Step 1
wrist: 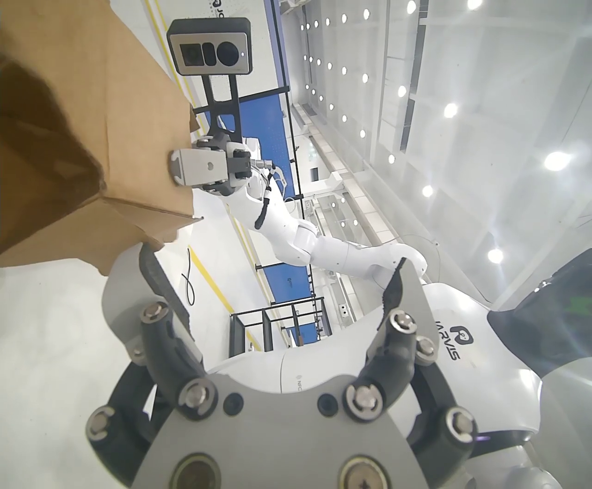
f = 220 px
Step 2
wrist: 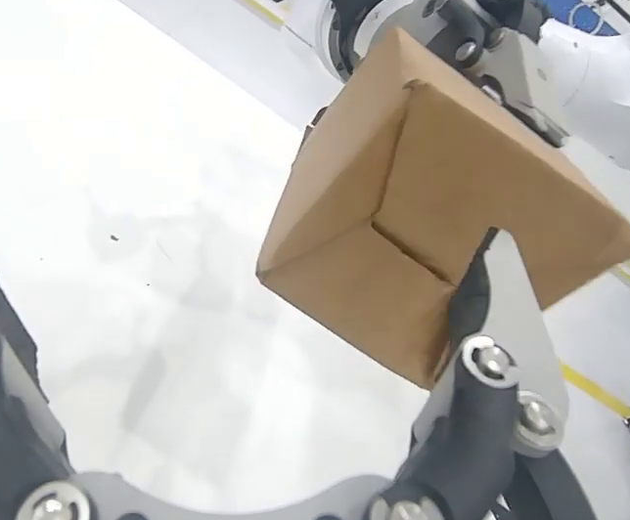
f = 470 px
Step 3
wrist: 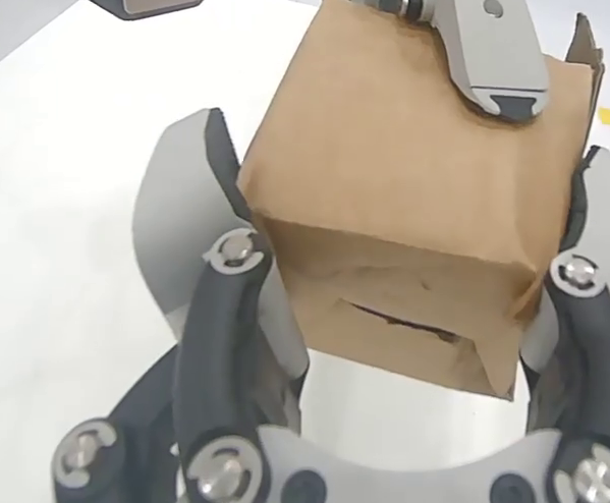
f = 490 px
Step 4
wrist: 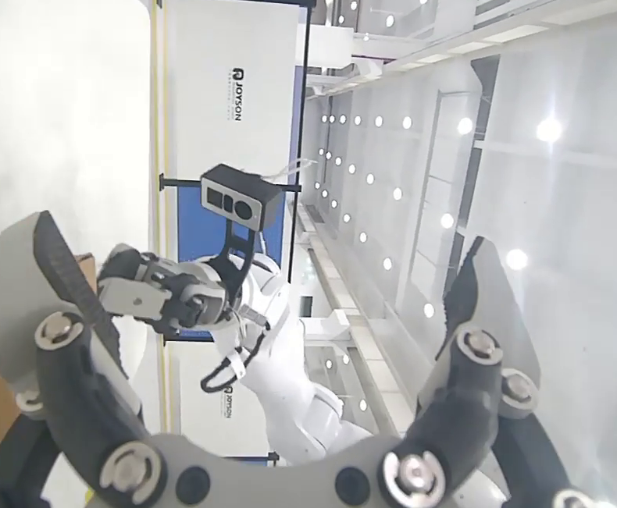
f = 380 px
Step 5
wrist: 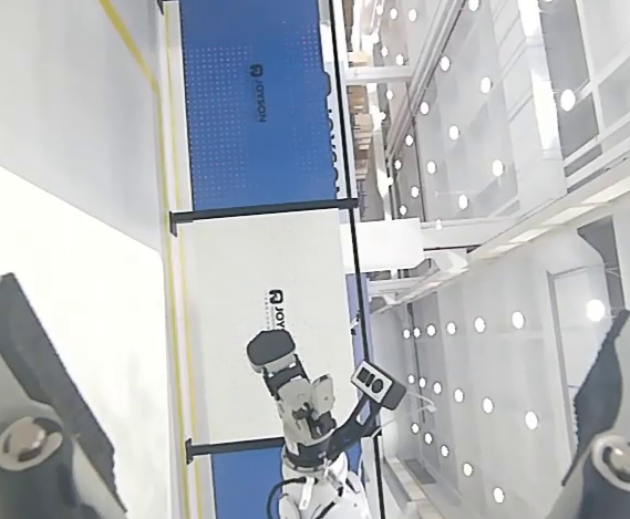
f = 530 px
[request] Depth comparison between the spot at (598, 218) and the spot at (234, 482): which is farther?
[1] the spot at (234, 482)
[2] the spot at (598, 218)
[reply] [2]
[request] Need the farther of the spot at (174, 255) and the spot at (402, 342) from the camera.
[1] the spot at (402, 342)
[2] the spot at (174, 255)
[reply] [1]
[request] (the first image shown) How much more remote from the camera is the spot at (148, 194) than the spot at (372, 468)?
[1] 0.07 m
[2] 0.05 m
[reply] [2]
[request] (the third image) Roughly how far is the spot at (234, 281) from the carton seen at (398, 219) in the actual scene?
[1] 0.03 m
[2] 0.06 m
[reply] [1]
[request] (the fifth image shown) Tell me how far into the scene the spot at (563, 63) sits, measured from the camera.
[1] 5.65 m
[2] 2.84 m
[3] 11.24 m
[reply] [1]
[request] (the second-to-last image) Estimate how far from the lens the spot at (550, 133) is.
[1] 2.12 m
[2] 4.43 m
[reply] [2]
